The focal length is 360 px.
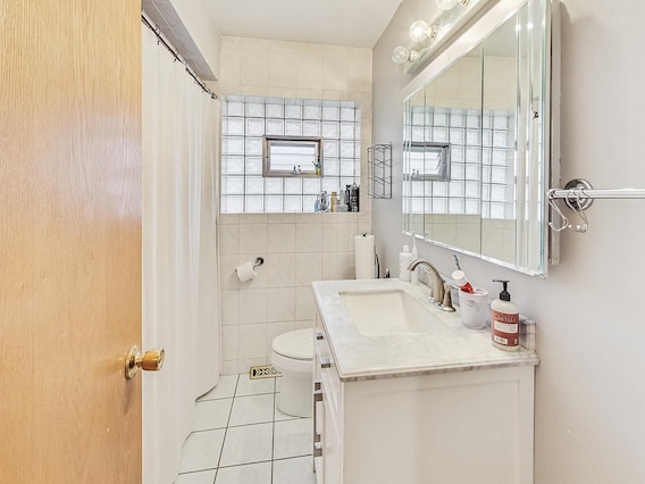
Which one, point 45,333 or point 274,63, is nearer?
point 45,333

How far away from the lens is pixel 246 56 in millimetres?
2478

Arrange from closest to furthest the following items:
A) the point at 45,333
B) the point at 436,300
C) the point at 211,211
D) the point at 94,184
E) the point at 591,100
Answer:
the point at 45,333, the point at 94,184, the point at 591,100, the point at 436,300, the point at 211,211

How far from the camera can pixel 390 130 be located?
2.23 m

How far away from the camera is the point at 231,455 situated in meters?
1.82

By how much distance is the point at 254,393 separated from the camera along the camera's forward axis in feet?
7.80

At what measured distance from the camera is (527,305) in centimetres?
101

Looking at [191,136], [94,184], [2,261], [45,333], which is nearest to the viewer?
[2,261]

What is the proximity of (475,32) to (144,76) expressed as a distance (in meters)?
1.24

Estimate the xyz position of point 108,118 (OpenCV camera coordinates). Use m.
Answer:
(-0.38, -0.22, 0.66)

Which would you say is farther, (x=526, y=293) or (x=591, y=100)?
(x=526, y=293)

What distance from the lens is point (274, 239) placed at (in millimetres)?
2624

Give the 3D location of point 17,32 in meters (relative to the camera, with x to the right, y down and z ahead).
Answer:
(-0.35, -0.24, 0.43)

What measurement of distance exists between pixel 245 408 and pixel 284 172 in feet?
5.41

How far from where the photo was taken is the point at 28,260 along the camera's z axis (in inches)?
17.9

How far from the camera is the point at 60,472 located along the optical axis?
0.52 meters

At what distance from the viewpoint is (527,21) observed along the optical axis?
945mm

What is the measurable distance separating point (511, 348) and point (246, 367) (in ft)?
6.94

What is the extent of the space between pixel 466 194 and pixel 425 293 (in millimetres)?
489

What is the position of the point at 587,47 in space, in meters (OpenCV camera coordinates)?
(0.61, -0.45, 0.79)

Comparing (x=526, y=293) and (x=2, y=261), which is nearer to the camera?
(x=2, y=261)

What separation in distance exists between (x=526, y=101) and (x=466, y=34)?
0.53 m

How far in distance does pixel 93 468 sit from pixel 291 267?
2.07 meters
